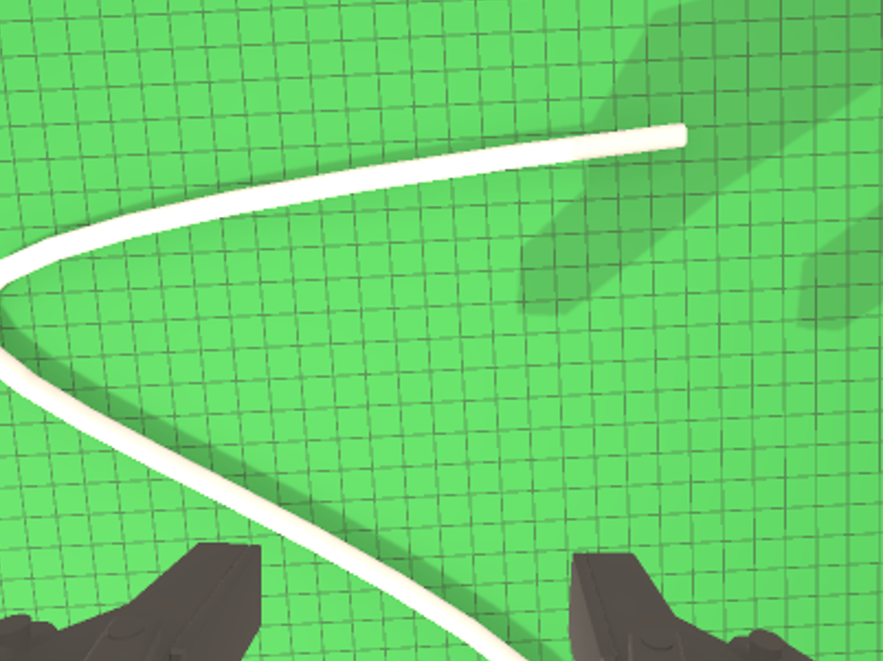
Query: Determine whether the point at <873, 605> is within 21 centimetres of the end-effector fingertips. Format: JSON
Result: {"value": true}
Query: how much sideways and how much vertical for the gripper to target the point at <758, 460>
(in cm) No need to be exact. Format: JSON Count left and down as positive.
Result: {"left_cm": -9, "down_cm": 0}
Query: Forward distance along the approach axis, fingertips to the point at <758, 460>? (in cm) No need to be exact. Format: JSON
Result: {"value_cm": 5}
